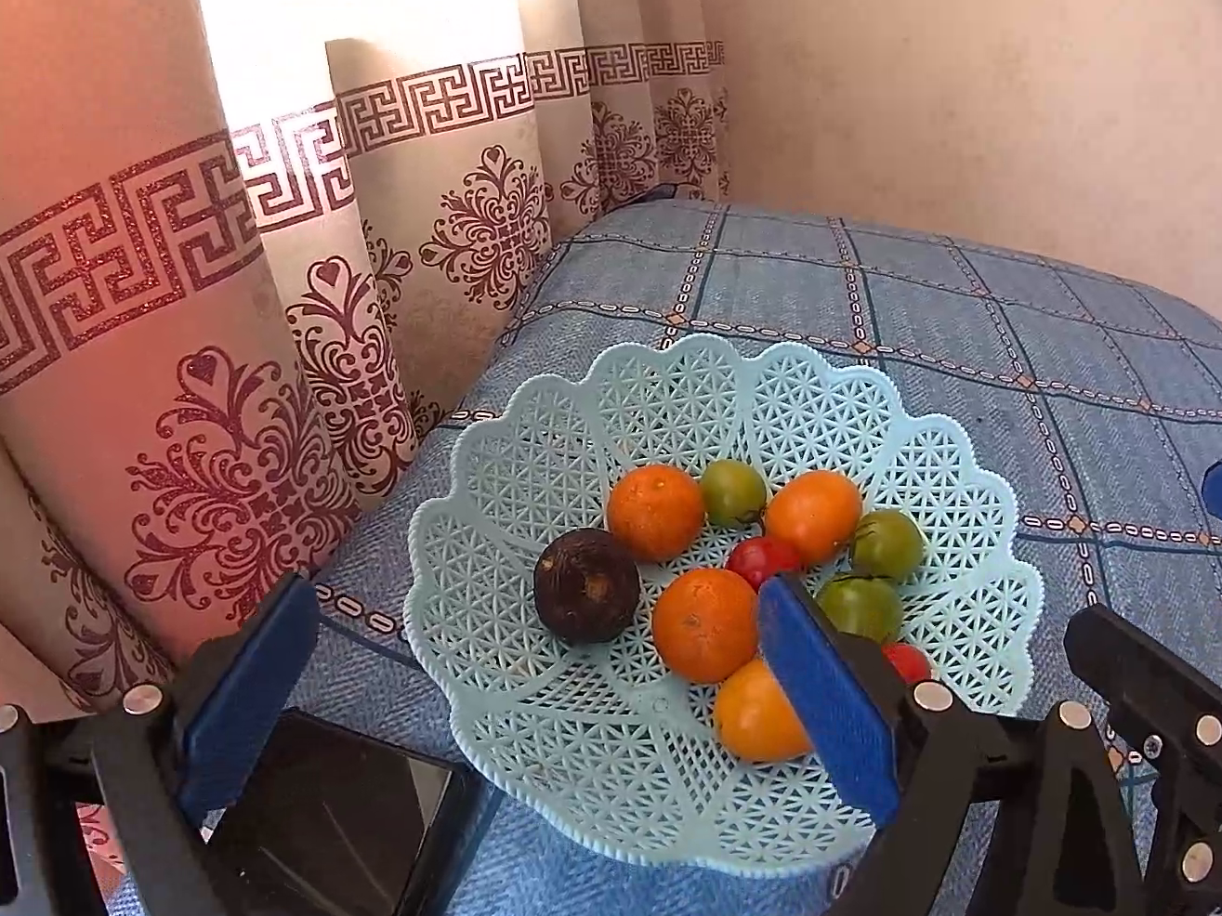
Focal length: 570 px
Carrying the black phone to the dark wrinkled fruit near [587, 586] means a horizontal move to the right in the frame.
the location of the pale blue lattice basket near [597, 738] relative to the black phone near [335, 851], in camera left/right, up/down, forward/back: 8cm to the right, 4cm up and 3cm forward
Sliding the dark wrinkled fruit near [587, 586] over to the black phone would move it in the image in this vertical direction: down.
